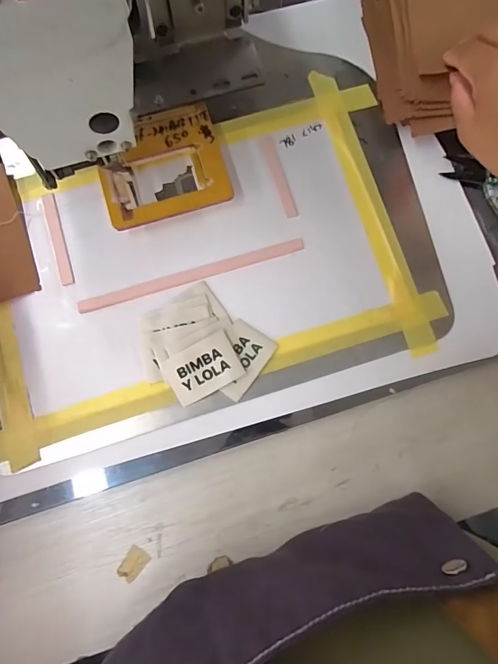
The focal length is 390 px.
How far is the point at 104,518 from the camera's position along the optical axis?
12.58 inches

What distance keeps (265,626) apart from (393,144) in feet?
1.255

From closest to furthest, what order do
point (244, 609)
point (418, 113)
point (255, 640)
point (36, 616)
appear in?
point (255, 640), point (244, 609), point (36, 616), point (418, 113)

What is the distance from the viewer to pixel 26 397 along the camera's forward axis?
0.313 meters

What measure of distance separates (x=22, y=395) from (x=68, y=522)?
11.0 cm

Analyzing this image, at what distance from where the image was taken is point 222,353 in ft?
1.018

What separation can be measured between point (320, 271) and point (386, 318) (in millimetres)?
68

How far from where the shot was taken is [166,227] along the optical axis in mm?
343

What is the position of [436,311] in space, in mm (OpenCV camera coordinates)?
(159, -17, 327)

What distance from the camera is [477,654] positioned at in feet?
0.542

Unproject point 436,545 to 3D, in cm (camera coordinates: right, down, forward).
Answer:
(10.0, 11.4, 20.7)

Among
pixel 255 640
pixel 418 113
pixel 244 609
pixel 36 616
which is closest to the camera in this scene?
pixel 255 640

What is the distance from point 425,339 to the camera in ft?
1.067

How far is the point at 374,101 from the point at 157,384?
1.076 feet

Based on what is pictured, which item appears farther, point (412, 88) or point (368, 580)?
point (412, 88)

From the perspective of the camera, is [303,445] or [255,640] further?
[303,445]

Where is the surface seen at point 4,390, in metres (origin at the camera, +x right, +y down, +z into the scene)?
(-0.197, 0.047, 0.312)

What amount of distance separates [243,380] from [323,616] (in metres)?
0.168

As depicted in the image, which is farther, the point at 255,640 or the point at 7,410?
the point at 7,410

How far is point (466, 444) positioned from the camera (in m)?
0.328

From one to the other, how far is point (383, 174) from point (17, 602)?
473 mm

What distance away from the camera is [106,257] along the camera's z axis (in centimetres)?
33.5

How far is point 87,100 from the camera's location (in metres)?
0.220
